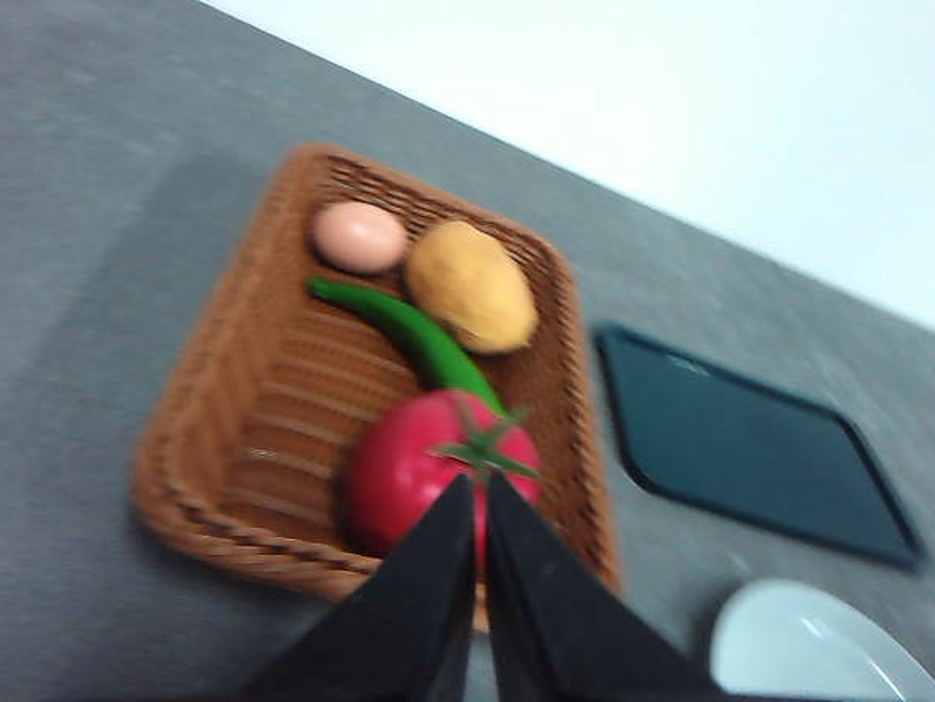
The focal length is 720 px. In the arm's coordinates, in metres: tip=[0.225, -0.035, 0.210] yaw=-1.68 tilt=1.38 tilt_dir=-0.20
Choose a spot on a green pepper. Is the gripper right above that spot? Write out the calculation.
Green pepper: at (413, 333)
Going straight down, the gripper lands: below the image
Offset right in the image: about 0.021 m
Offset up in the image: about 0.249 m
Image right, in the arm's axes = (cos(yaw), sin(yaw)) = (cos(-1.68), sin(-1.68)) = (-0.109, -0.994)
Image up, in the arm's axes = (-sin(yaw), cos(yaw)) = (0.994, -0.109)
Move = offset right * image right + offset up * image up = 0.021 * (-0.109, -0.994) + 0.249 * (0.994, -0.109) = (0.245, -0.048) m
Goal = tip + move = (0.225, -0.035) + (0.245, -0.048) = (0.470, -0.083) m
Length of the move = sqrt(0.245^2 + (-0.048)^2) = 0.250 m
Lined up (within 0.02 m)? 0.250 >= 0.02, so no
